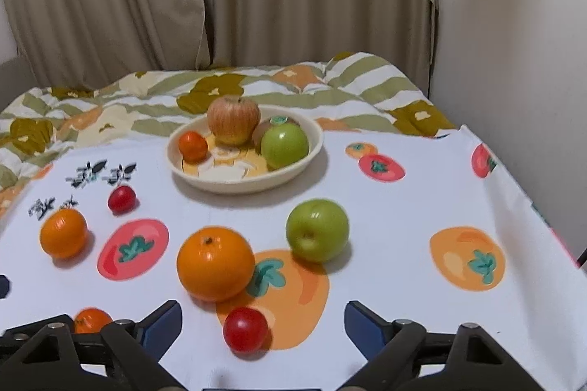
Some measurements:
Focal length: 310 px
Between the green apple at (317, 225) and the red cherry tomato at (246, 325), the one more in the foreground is the red cherry tomato.
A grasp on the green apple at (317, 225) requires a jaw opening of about 2.0 in.
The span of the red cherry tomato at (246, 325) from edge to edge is 1.2 in.
